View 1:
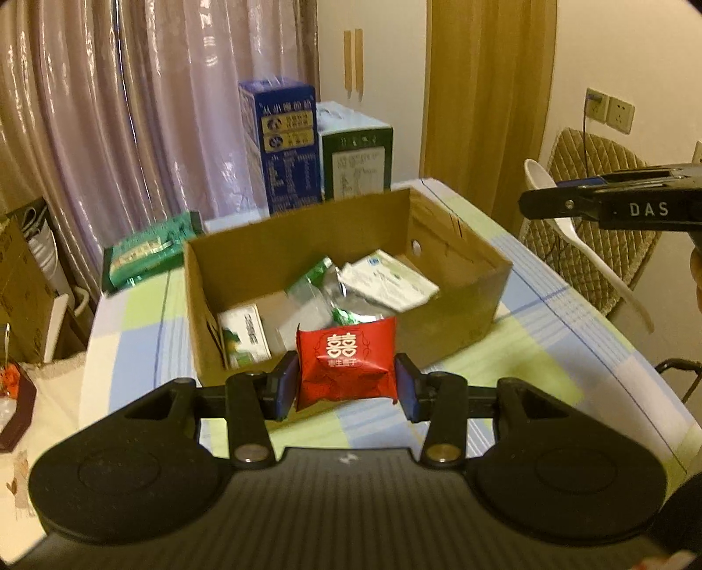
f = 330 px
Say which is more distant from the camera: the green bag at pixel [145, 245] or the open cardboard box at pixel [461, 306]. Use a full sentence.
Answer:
Of the green bag at pixel [145, 245] and the open cardboard box at pixel [461, 306], the one farther from the camera is the green bag.
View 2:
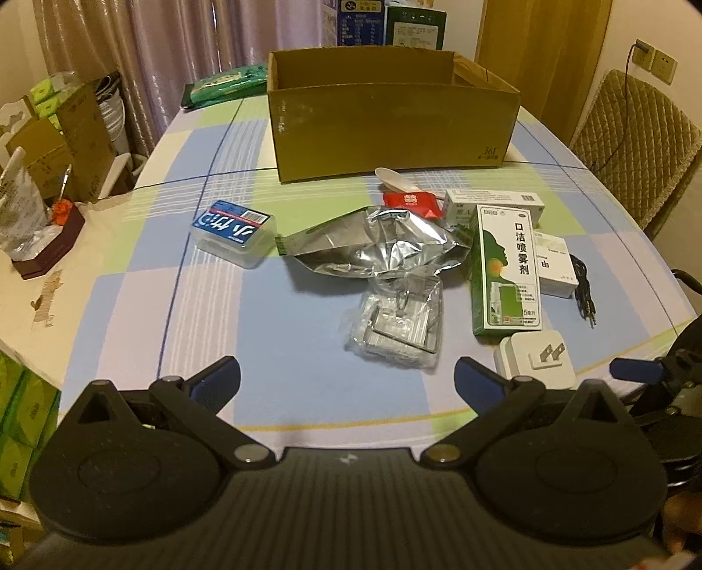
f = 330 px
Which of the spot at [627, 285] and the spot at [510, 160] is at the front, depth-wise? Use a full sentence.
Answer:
When the spot at [627, 285] and the spot at [510, 160] are compared by distance to the camera, the closer is the spot at [627, 285].
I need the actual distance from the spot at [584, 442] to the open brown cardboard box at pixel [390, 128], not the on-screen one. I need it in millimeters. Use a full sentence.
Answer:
The segment joining the spot at [584, 442] and the open brown cardboard box at pixel [390, 128] has a length of 384 mm.
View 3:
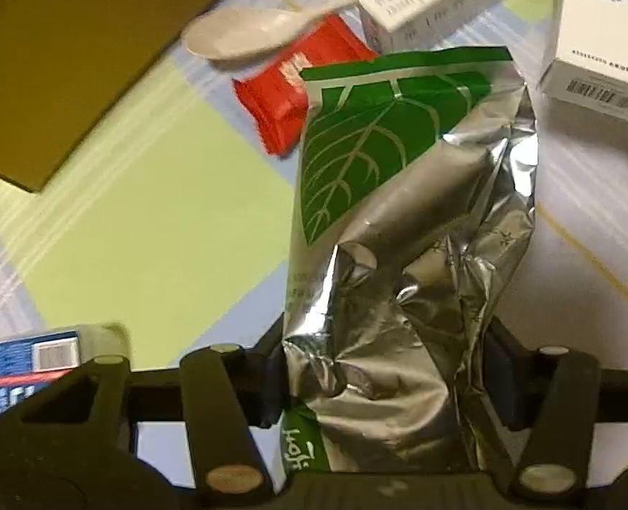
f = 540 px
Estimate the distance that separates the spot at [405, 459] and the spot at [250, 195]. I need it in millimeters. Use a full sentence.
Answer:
distance from the spot at [405, 459] to the spot at [250, 195] is roughly 151 mm
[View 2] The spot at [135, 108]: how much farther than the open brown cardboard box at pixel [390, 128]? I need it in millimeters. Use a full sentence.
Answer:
The spot at [135, 108] is more remote from the camera than the open brown cardboard box at pixel [390, 128] by 791 mm.
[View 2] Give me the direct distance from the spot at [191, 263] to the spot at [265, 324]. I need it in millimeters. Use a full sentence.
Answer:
As the crow flies, the spot at [191, 263] to the spot at [265, 324] is 116 mm.
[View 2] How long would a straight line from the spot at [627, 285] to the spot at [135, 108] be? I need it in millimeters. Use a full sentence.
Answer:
Measured in 3D, the distance from the spot at [627, 285] to the spot at [135, 108] is 1824 mm.
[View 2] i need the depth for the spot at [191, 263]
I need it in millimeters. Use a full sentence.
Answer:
The spot at [191, 263] is at a depth of 314 mm.
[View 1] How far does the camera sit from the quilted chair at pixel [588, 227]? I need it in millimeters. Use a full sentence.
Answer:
Seen from the camera, the quilted chair at pixel [588, 227] lies at a depth of 739 mm.
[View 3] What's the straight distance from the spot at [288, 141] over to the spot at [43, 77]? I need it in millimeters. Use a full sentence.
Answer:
The estimated distance from the spot at [43, 77] to the spot at [288, 141] is 118 mm.
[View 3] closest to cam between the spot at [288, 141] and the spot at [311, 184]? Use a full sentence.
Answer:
Looking at the spot at [288, 141] and the spot at [311, 184], what sits nearer the lens is the spot at [311, 184].
